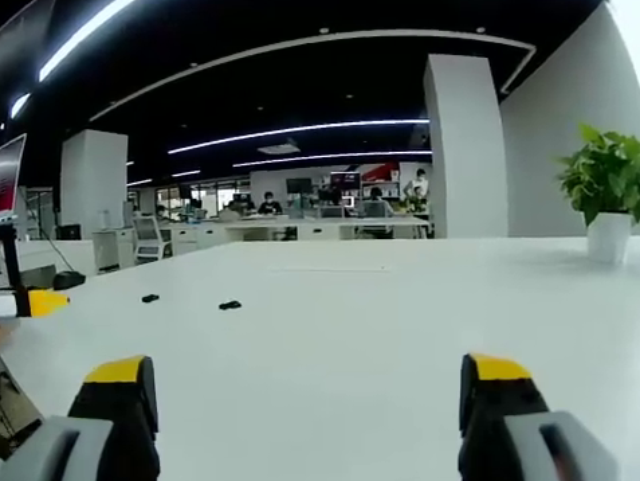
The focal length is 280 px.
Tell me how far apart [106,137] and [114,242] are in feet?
6.280

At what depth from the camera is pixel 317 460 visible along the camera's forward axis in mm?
127

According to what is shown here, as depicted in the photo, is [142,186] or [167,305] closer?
[167,305]

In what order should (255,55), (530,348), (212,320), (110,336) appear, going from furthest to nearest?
1. (255,55)
2. (212,320)
3. (110,336)
4. (530,348)

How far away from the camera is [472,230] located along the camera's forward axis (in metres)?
2.605

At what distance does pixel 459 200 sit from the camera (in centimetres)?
264.2

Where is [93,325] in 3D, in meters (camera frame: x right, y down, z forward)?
(-0.331, 0.126, 0.305)

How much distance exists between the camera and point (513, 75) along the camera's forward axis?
253.5cm

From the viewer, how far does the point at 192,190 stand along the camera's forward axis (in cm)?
506.5

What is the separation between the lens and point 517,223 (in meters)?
3.118

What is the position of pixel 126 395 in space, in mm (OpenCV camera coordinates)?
(-60, 49, 64)

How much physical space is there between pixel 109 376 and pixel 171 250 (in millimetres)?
3649

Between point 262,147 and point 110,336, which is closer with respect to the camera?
point 110,336

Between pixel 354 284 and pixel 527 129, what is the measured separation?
11.897 ft

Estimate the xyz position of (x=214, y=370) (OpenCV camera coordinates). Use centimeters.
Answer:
(-9.9, 12.3, 23.6)

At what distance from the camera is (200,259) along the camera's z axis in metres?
0.879

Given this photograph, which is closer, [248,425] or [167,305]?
[248,425]

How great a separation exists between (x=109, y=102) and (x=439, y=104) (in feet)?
15.207

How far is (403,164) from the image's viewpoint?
16.363 feet

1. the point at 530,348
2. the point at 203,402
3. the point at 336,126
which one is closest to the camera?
the point at 203,402

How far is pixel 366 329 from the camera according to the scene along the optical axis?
1.125ft

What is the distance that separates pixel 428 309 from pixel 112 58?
3952 millimetres

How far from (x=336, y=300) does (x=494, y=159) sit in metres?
2.926
